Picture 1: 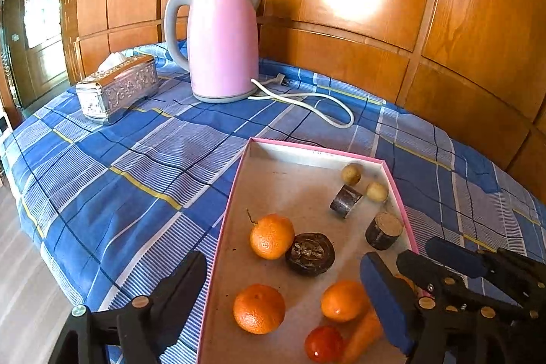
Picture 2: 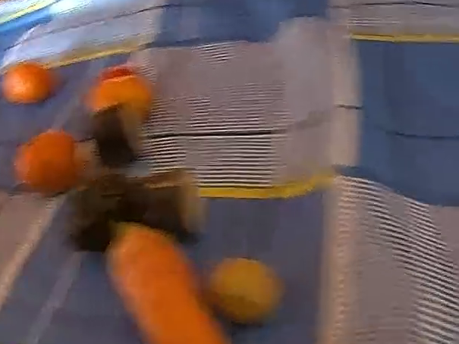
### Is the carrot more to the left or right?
left

